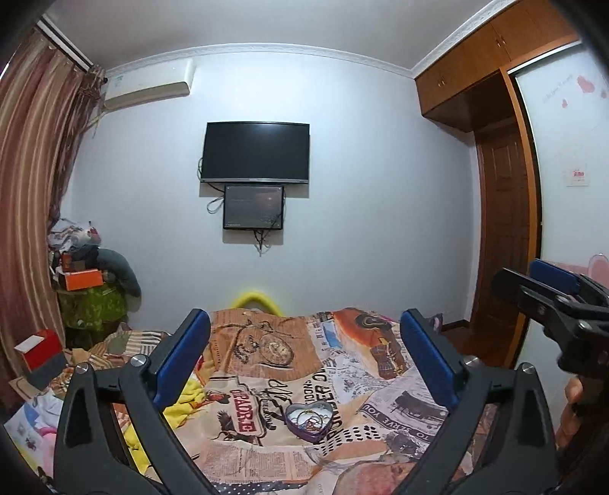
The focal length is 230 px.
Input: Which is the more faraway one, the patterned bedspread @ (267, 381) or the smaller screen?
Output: The smaller screen sits farther back.
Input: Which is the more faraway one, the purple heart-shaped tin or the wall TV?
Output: The wall TV sits farther back.
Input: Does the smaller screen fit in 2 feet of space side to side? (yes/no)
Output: yes
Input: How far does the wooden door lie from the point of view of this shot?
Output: About 5.0 feet from the camera.
